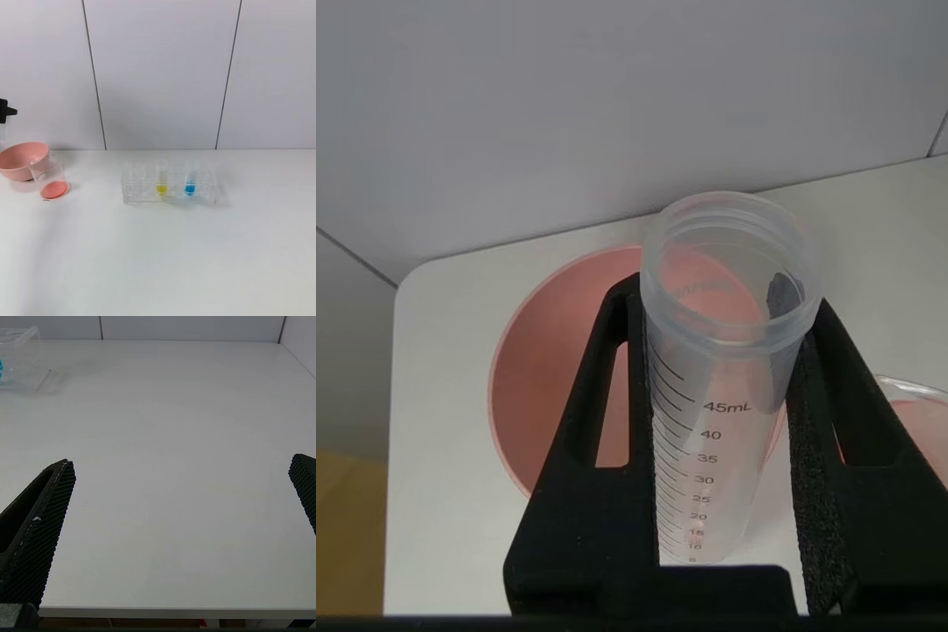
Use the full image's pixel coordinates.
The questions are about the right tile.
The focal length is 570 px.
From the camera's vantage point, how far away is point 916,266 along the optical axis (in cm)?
35.6

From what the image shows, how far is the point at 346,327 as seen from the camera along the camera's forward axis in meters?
0.496

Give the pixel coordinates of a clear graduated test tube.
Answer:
(723, 370)

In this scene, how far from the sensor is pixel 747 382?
103 millimetres

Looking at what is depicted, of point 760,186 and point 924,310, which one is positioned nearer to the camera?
point 924,310

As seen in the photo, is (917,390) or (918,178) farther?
(918,178)

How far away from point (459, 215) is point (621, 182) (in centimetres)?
10.8

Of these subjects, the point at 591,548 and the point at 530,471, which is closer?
the point at 591,548

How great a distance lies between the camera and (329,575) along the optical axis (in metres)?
1.160

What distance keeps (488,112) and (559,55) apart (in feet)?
0.166

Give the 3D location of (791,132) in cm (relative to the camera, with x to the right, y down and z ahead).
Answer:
(9.8, -11.2, 34.0)

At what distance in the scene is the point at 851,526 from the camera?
6.7cm

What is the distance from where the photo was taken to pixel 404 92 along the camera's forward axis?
10.80 inches

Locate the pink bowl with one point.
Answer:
(546, 396)

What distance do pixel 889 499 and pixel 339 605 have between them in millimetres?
1336

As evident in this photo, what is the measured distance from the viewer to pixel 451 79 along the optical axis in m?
0.271

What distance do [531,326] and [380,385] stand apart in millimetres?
415

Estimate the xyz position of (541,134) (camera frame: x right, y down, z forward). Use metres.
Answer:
(-0.050, -0.100, 0.315)

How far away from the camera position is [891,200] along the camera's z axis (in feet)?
1.230
